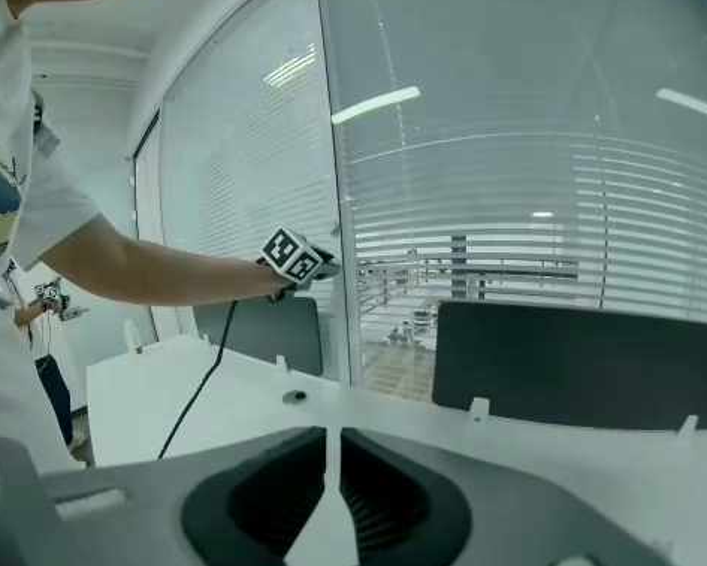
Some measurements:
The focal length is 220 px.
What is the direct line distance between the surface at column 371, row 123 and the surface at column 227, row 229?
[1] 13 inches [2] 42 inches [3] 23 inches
3

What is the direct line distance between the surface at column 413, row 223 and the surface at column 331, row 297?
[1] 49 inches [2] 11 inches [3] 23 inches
2

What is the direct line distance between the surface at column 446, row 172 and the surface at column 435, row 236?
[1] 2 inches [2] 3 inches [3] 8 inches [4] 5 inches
4

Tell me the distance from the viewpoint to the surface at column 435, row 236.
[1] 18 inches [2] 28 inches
1

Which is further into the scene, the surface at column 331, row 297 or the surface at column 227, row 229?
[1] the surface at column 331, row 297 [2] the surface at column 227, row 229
2

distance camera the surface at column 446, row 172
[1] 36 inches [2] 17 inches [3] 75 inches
2

